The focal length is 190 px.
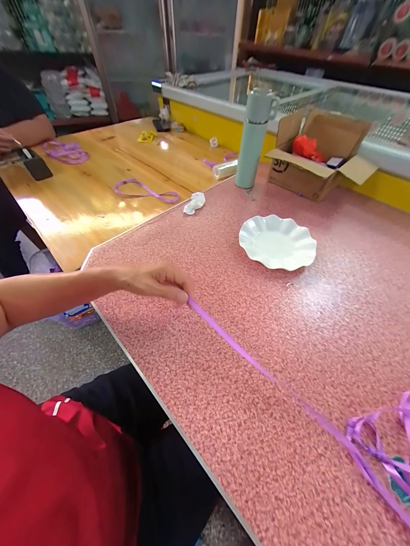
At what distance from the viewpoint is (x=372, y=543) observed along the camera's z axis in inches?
8.50

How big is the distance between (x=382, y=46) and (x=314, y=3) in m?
0.516

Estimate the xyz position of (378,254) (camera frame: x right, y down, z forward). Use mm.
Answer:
(438, -46, 476)

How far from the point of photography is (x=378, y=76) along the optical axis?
117.8 cm

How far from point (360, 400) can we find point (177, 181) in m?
0.803

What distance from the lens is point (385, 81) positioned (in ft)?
3.870

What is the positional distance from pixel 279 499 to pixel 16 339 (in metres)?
1.361

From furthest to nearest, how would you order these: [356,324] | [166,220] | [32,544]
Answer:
[166,220]
[356,324]
[32,544]

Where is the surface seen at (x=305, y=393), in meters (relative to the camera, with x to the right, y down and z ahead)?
(0.161, 0.193, 0.301)

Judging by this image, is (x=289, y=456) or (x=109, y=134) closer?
(x=289, y=456)

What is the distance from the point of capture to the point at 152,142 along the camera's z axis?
2.988 feet

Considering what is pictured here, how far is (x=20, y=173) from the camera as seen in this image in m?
0.713

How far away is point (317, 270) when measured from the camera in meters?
0.447

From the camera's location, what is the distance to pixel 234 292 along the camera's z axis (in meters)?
0.409

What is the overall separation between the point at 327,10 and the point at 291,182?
1.387 m

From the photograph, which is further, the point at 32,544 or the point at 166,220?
the point at 166,220

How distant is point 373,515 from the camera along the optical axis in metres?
0.228

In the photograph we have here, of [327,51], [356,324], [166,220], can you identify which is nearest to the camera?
[356,324]

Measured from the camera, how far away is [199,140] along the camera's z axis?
37.75 inches

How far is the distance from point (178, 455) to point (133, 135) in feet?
4.087

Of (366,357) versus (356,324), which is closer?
(366,357)

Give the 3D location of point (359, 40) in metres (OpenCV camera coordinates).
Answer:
(0.928, -1.398, 1.134)

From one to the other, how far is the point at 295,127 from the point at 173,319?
669 millimetres
